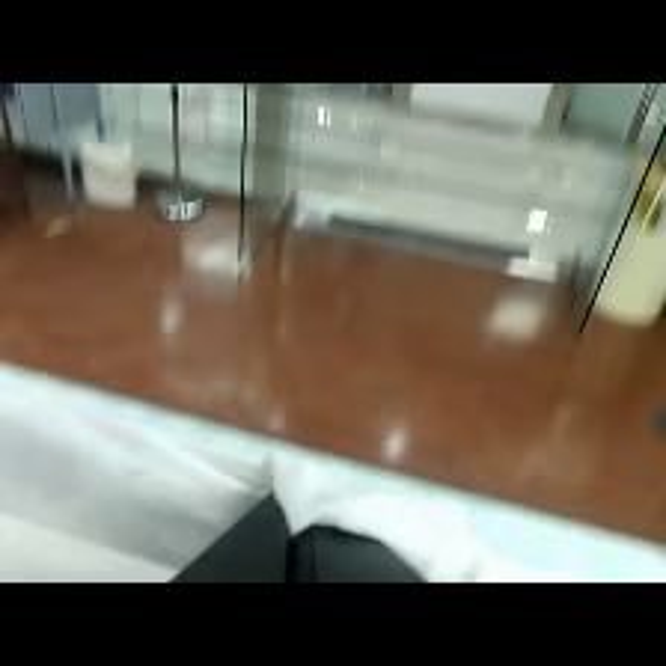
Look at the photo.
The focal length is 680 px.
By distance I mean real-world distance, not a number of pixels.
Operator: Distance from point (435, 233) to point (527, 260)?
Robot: approx. 25 cm
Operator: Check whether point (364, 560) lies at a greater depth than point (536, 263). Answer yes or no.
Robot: no
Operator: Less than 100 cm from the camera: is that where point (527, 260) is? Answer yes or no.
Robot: no
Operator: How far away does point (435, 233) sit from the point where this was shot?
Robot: approx. 188 cm
